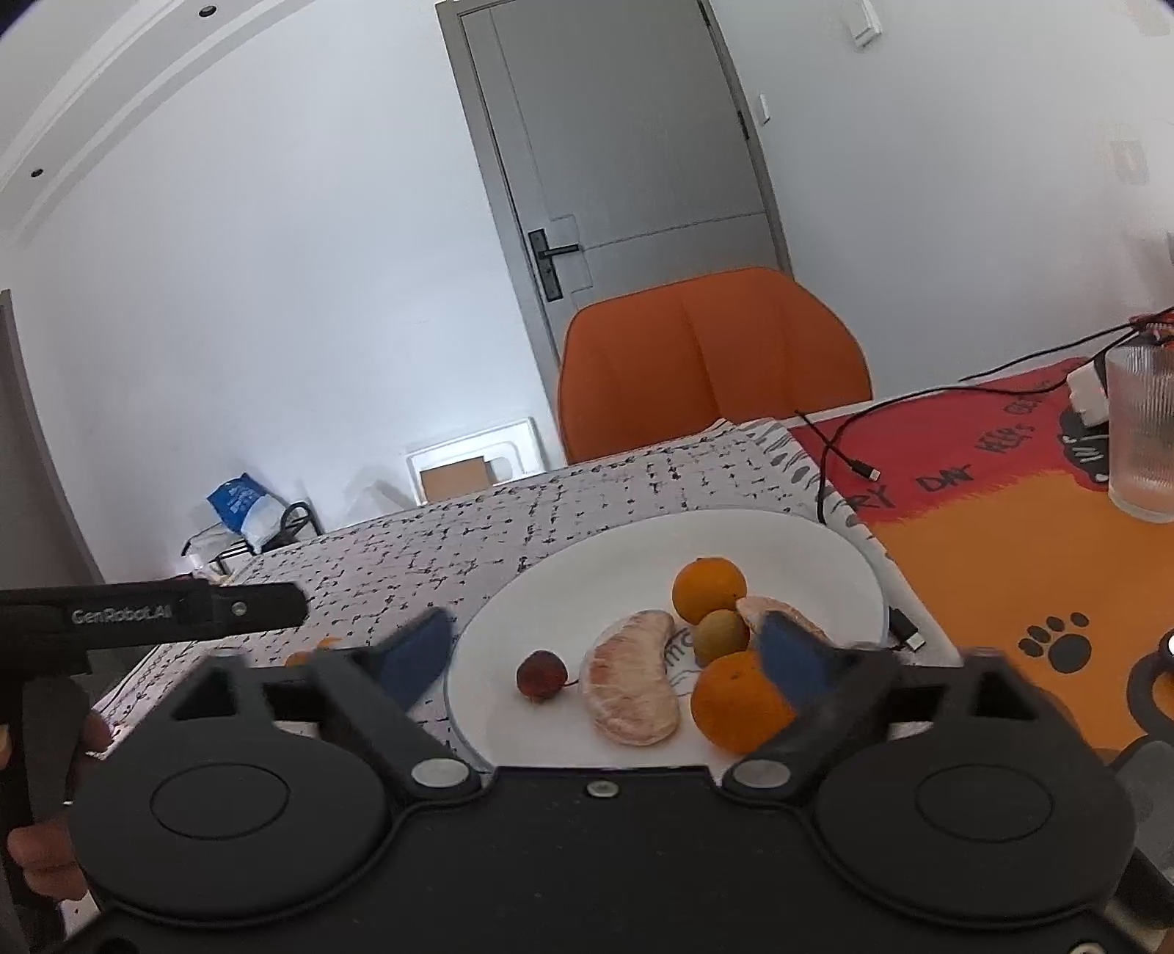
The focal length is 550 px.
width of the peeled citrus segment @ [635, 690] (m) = 0.040
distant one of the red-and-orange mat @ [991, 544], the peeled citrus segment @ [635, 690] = red-and-orange mat
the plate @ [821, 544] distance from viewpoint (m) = 0.263
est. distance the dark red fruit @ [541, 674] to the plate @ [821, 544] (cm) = 15.4
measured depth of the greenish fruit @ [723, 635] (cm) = 23.9
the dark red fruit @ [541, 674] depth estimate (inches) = 9.8
